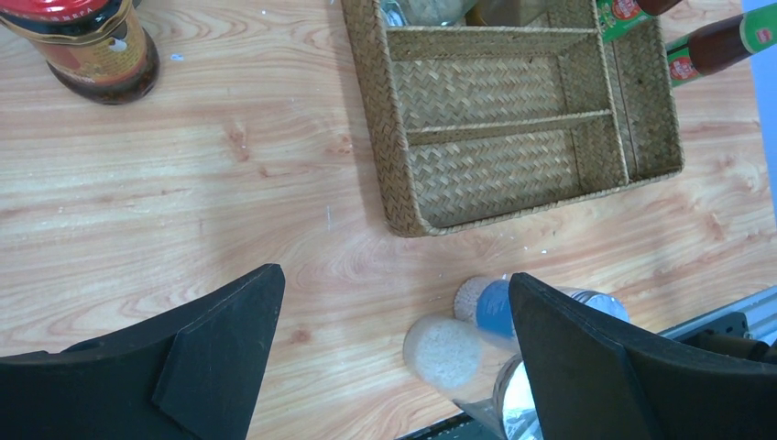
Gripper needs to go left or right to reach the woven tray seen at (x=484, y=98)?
right
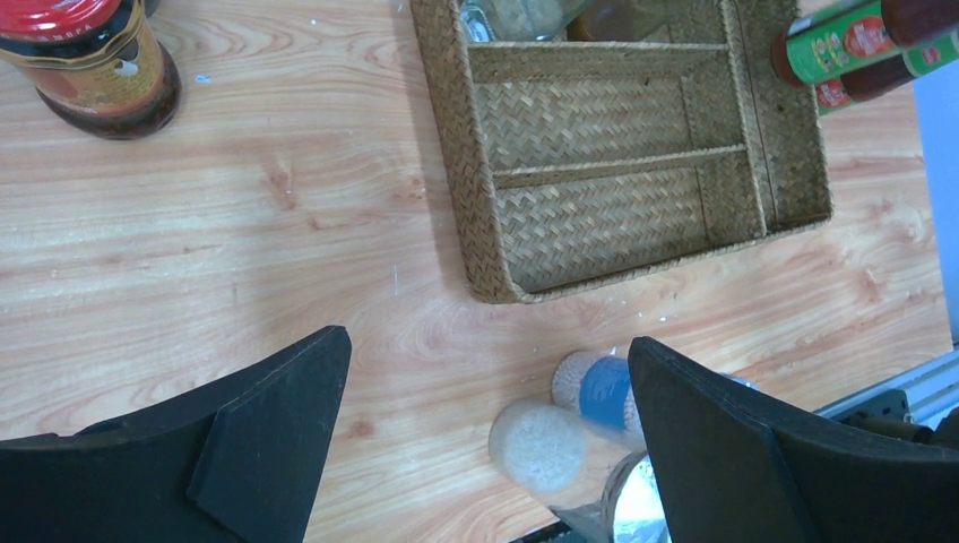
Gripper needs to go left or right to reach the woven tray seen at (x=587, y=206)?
right
